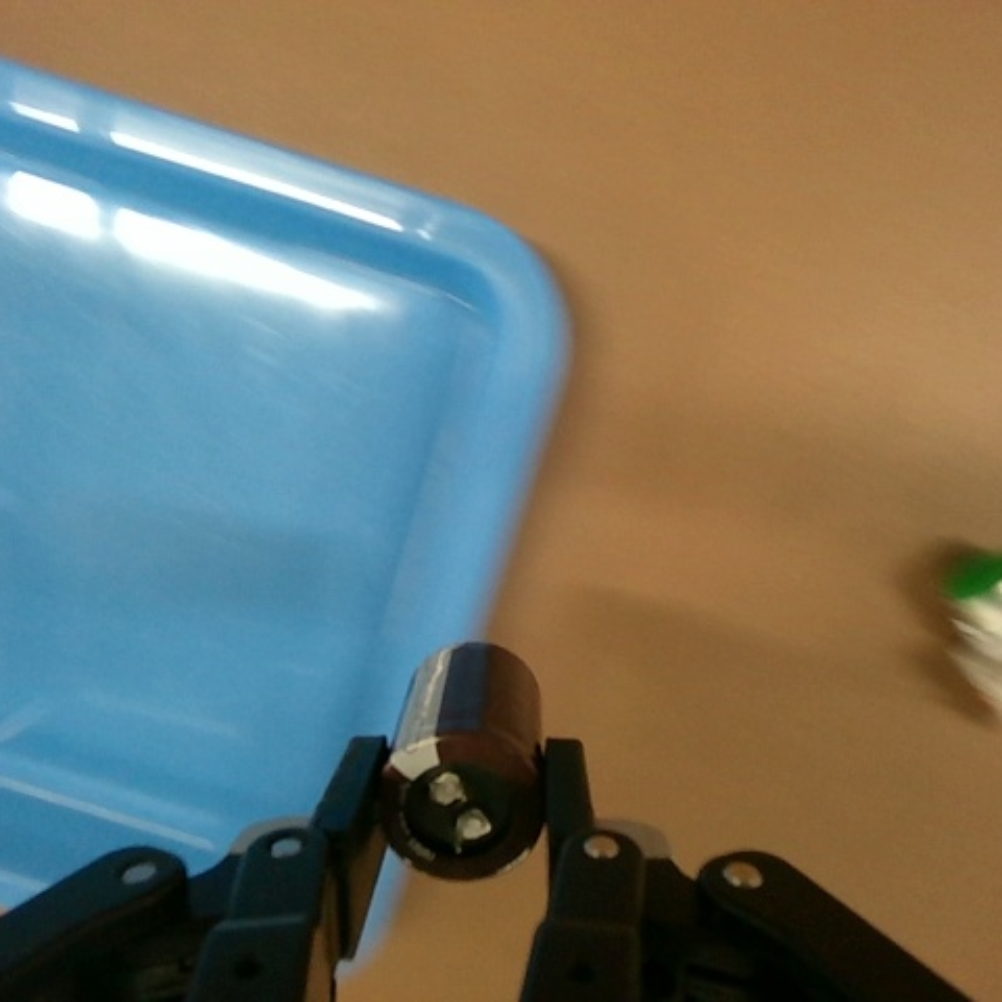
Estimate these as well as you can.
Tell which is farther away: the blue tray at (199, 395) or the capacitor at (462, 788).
The blue tray
